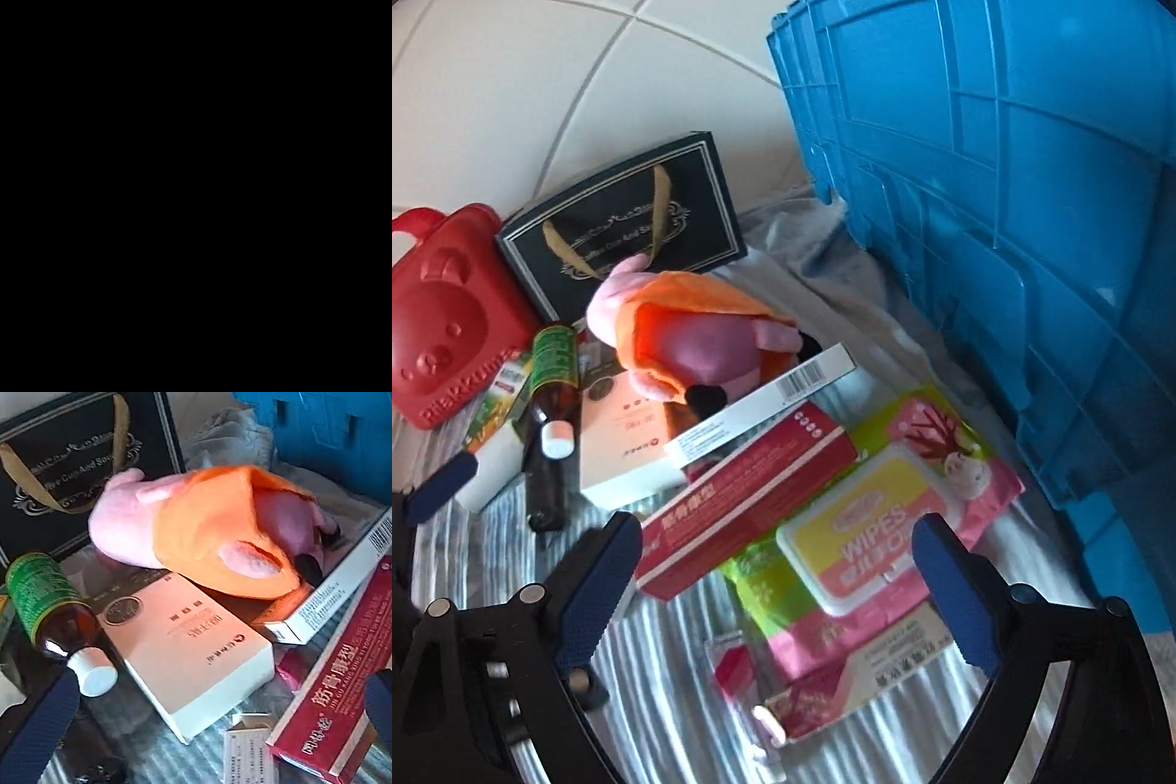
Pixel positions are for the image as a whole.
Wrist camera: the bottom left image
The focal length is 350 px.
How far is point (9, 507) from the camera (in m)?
0.33
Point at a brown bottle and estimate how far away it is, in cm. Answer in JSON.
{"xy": [49, 605], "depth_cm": 22.0}
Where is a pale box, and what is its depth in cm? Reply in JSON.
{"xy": [185, 646], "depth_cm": 21.4}
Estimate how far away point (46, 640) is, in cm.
21.1
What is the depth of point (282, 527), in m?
0.20
